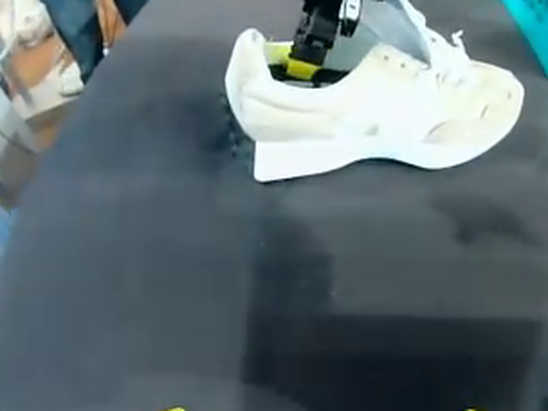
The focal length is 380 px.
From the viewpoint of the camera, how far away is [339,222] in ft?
1.015

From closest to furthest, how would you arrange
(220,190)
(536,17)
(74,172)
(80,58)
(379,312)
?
1. (379,312)
2. (220,190)
3. (74,172)
4. (536,17)
5. (80,58)

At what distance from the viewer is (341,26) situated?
21.4cm

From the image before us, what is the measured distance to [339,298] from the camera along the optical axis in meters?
0.273

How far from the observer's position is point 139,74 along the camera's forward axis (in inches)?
18.58

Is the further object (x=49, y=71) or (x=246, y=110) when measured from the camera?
(x=49, y=71)

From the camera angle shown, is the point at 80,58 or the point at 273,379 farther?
the point at 80,58

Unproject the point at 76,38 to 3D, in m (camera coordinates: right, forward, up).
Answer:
(-0.685, 1.095, 0.600)

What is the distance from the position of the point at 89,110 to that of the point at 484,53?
0.526m

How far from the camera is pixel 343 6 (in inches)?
8.14

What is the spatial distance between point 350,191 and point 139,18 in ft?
1.678

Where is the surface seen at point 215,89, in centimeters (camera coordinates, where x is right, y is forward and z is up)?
(-7.0, 42.7, 13.7)

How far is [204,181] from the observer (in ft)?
1.150

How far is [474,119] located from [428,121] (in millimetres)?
50

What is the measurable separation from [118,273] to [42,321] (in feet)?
0.301

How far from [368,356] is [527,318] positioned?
0.448 feet

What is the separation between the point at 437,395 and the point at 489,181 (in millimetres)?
207

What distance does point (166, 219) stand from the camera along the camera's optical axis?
0.333 m

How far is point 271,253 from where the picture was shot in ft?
0.987

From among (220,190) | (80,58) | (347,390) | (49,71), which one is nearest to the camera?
(347,390)

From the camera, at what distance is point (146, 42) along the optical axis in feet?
1.714

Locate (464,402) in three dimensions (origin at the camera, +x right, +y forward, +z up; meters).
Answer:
(0.133, 0.216, -0.136)
